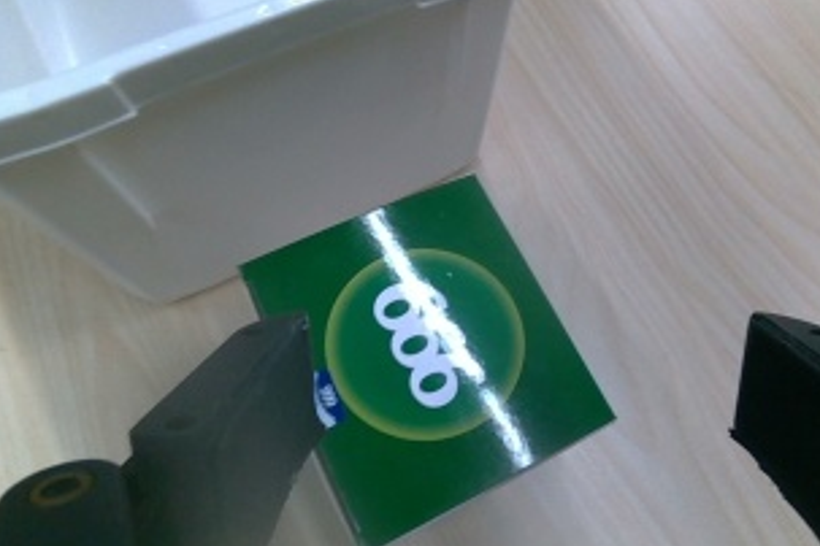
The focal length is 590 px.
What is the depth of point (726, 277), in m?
0.259
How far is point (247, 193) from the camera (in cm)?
18.9
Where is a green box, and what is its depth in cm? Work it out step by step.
Location: (458, 390)
Edge pixels: (355, 220), (489, 488)
Size in pixels = sqrt((489 - 355)^2 + (488 - 220)^2) = 300 px
Actual size: about 8.3 cm
Distance from the camera = focal length * actual size / size in pixels = 590 * 8.3 / 300 = 16.3 cm
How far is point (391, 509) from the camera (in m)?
0.145
